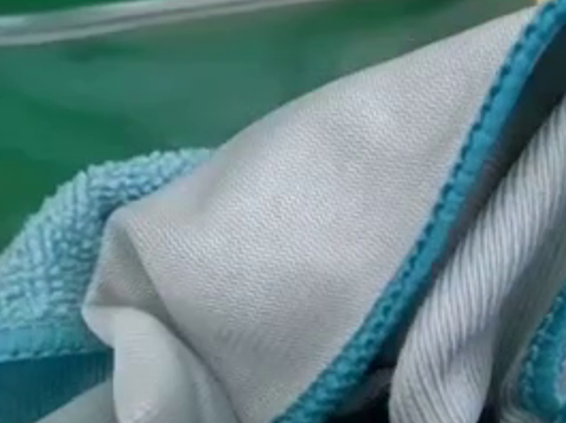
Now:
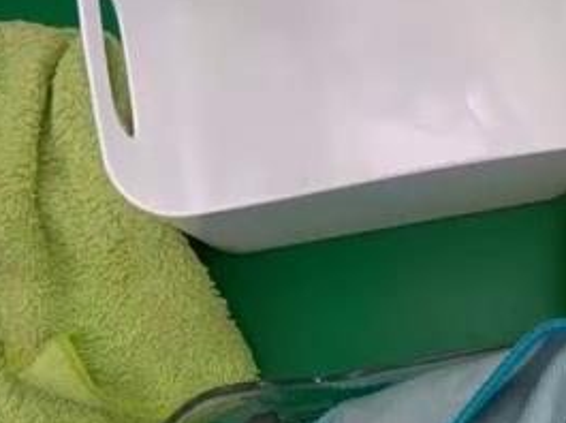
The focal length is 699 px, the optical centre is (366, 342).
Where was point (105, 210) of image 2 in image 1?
out of view
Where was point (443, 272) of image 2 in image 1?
[220, 40]
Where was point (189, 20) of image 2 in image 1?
out of view
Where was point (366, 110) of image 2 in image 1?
out of view
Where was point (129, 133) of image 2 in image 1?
out of view
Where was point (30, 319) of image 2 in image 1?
out of view
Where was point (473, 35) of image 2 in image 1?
out of view
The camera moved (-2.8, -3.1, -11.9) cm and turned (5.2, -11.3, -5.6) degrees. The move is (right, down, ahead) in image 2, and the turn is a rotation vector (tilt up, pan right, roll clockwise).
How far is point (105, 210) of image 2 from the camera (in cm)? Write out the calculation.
In image 1: out of view, so can't triangulate
Estimated depth ≈ 27.0 cm
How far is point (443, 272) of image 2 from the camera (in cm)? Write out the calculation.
In image 1: (220, 40)
Lens distortion: small
Corrected for the turn = (220, 40) rotated by (-5.2, 11.3, 5.6) degrees = (388, 112)
Disparity in y = 112 - 272 = -160 px
Pixels from centre = 112 - 342 = -230 px
Depth = (focal length · move down - pixels from centre · move ahead) / disparity = (699 · (-3.1) - (-230) · (-11.9)) / (-160) = (-2166.9 - 2737) / (-160) = -4903.9 / (-160) = 30.6 cm
